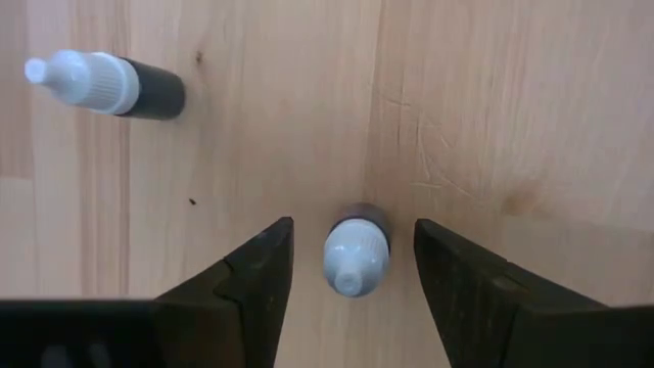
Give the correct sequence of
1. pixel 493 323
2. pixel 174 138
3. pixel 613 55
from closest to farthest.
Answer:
pixel 493 323 < pixel 613 55 < pixel 174 138

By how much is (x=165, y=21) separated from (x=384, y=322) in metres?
0.14

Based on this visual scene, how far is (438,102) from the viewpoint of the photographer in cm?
11.0

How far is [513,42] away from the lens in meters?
0.10

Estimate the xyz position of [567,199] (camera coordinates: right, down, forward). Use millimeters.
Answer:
(78, 6, 106)

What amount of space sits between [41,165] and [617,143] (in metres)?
0.22

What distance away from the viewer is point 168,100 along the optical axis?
11.6 cm

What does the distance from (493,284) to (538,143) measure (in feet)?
0.20

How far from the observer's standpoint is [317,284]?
0.13 meters

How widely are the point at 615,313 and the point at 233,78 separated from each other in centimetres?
12.0

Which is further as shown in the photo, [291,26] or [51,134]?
[51,134]

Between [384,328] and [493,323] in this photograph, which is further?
[384,328]

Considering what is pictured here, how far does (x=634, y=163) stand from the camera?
0.333ft

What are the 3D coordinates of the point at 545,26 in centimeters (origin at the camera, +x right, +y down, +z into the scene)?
(6.8, -4.8, 10.1)

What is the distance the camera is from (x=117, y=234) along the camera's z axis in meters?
0.14

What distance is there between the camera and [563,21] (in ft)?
0.33

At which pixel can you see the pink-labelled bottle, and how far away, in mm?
(102, 84), 90 mm

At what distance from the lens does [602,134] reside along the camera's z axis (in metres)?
0.10
